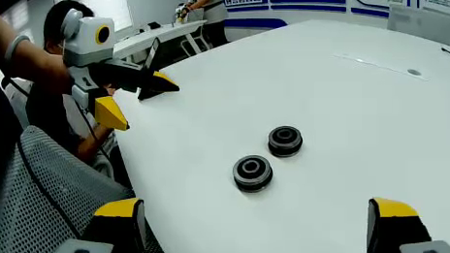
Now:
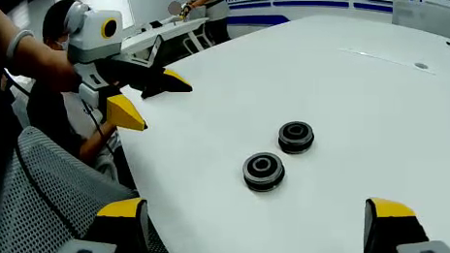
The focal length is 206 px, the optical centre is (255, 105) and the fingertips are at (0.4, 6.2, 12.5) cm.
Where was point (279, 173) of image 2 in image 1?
[267, 175]
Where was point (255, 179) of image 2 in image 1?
[244, 180]
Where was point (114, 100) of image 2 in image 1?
[102, 101]
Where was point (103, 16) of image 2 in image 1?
[97, 23]
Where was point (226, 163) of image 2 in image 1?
[217, 165]
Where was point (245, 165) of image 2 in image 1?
[235, 167]
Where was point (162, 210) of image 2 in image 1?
[154, 210]
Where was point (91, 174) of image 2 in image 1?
[89, 173]
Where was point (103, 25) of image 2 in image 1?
[97, 31]
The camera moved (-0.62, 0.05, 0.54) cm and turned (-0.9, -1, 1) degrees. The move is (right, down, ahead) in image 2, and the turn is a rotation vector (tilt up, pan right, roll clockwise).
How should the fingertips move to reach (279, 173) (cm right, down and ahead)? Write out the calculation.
Match in image 1: (267, 175)
Lens distortion: small
Without the rotation = (267, 175) rotated by (0.9, 1, -1) degrees = (272, 171)
Disparity in x = 272 - 279 = -7 px, too small to triangulate
Estimated depth ~ 19.5 cm
Right of the camera ~ 2.4 cm
Down from the camera ~ 6.8 cm
Offset = (right, down, depth) - fingertips = (2.4, 6.8, 19.5) - (0.4, 6.2, 12.5) = (2.0, 0.6, 7.0) cm
Would closing now pinch that exact spot? no
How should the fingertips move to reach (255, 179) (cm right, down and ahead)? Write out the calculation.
Match in image 1: (244, 180)
Lens distortion: small
Without the rotation = (244, 180) rotated by (0.9, 1, -1) degrees = (249, 176)
Disparity in x = 249 - 255 = -6 px, too small to triangulate
Estimated depth ~ 19.1 cm
Right of the camera ~ 0.0 cm
Down from the camera ~ 7.2 cm
Offset = (right, down, depth) - fingertips = (0.0, 7.2, 19.1) - (0.4, 6.2, 12.5) = (-0.4, 1.0, 6.6) cm
Would closing now pinch that exact spot? no
